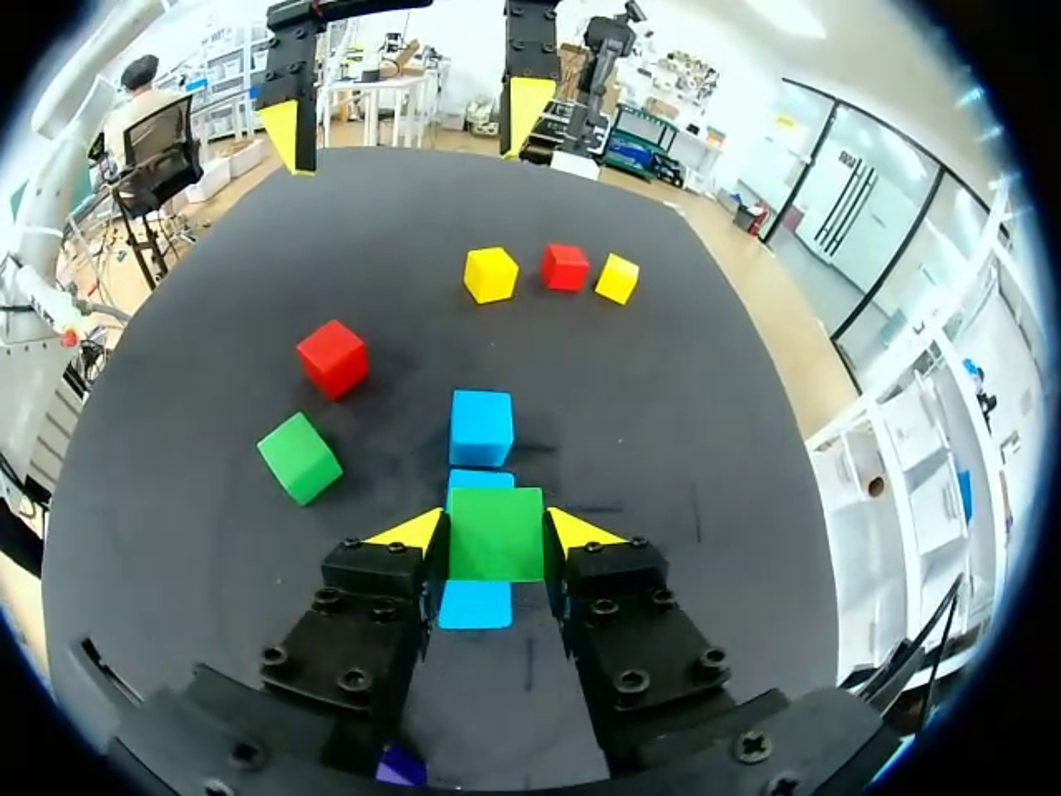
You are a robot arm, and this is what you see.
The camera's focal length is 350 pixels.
Edge to edge, how wide is the red cube @ (564, 267)?
[A] 24.0 centimeters
[B] 4.2 centimeters
[C] 13.4 centimeters
[D] 7.5 centimeters
B

Which of the green cube @ (494, 531) and the red cube @ (564, 267) is at the greater distance from the camera?
[A] the red cube
[B] the green cube
A

How far from the camera would you say the blue cubes is?
[A] 8.4 centimeters
[B] 17.2 centimeters
B

